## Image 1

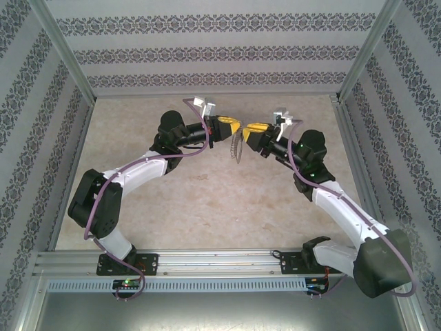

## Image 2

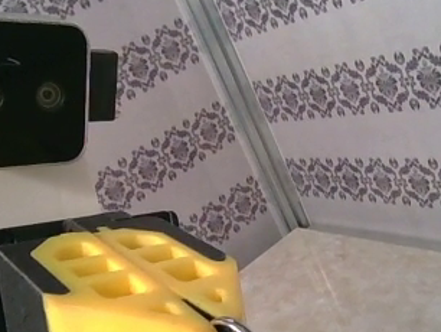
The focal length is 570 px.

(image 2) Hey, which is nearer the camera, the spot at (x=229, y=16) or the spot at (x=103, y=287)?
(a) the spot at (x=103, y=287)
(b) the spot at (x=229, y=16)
(a) the spot at (x=103, y=287)
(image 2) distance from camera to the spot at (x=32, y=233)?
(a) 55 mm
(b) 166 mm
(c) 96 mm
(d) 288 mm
(b) 166 mm
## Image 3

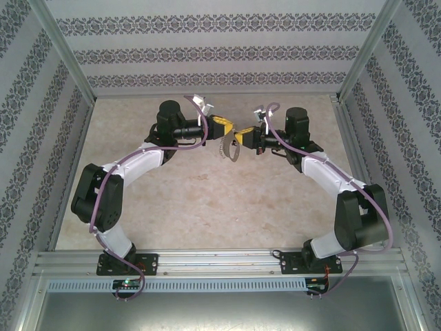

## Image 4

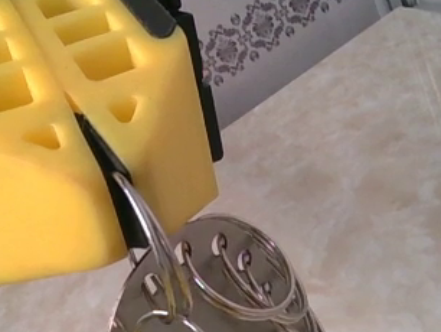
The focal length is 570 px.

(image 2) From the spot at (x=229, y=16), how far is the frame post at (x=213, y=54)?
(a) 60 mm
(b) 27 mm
(a) 60 mm
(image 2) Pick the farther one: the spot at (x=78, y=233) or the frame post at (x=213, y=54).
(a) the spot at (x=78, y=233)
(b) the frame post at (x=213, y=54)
(b) the frame post at (x=213, y=54)
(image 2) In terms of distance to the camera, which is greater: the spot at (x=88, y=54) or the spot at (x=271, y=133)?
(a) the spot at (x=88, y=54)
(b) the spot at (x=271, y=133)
(b) the spot at (x=271, y=133)
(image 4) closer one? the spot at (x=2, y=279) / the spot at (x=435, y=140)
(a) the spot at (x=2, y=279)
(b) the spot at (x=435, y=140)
(a) the spot at (x=2, y=279)
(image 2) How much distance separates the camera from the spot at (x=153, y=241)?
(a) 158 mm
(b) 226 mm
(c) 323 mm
(a) 158 mm
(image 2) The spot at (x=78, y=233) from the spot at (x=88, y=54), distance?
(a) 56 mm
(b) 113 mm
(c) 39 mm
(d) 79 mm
(a) 56 mm
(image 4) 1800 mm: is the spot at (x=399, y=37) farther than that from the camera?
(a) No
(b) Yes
(a) No
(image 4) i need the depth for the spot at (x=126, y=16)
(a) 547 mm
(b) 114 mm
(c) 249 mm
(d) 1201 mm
(b) 114 mm
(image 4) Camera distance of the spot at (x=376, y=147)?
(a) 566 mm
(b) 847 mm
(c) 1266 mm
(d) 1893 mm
(a) 566 mm
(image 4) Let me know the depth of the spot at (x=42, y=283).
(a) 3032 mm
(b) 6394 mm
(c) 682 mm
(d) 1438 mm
(c) 682 mm
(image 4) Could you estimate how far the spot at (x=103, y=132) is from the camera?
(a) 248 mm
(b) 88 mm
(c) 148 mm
(b) 88 mm
